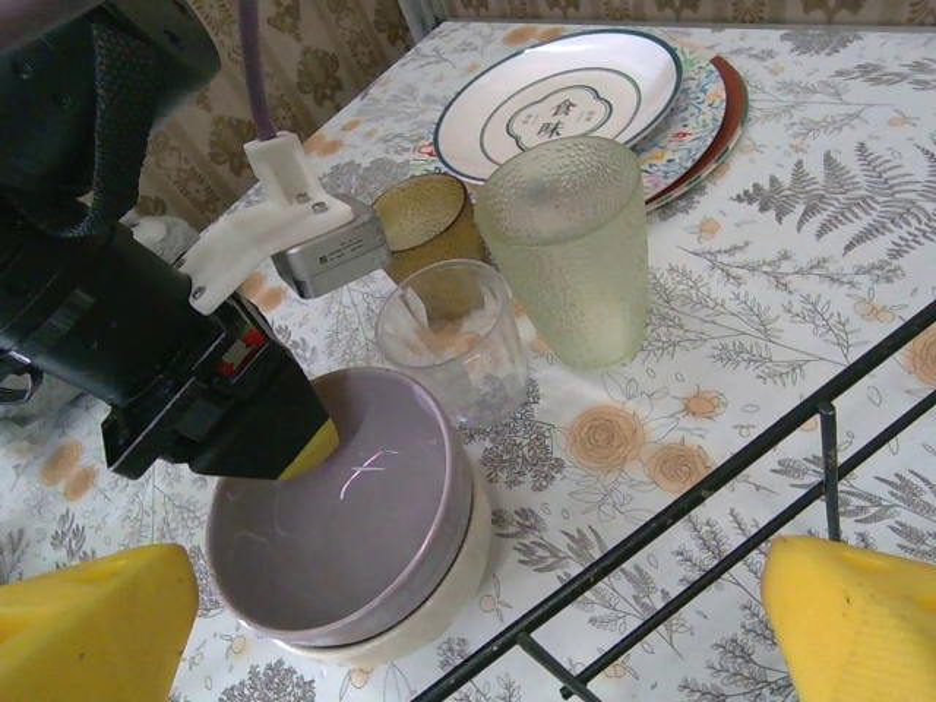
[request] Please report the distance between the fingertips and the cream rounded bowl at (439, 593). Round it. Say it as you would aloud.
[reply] Fourteen centimetres
